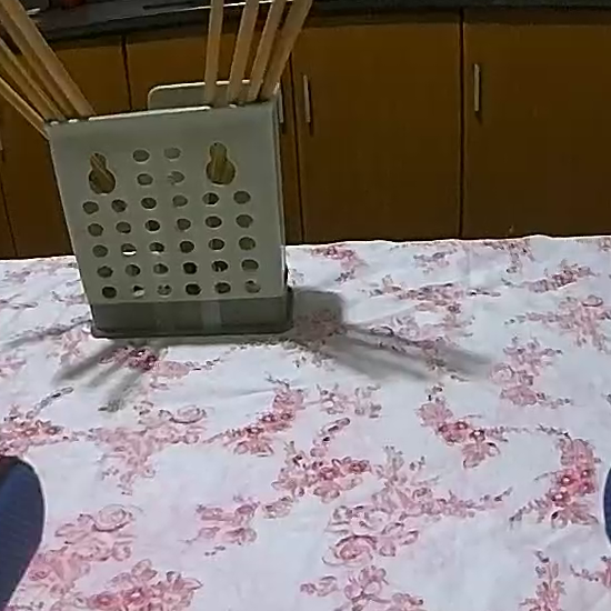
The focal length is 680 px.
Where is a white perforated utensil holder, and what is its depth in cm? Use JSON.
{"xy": [172, 194], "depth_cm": 38.2}
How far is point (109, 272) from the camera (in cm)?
41.2
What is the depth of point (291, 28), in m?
0.328
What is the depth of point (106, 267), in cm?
41.1
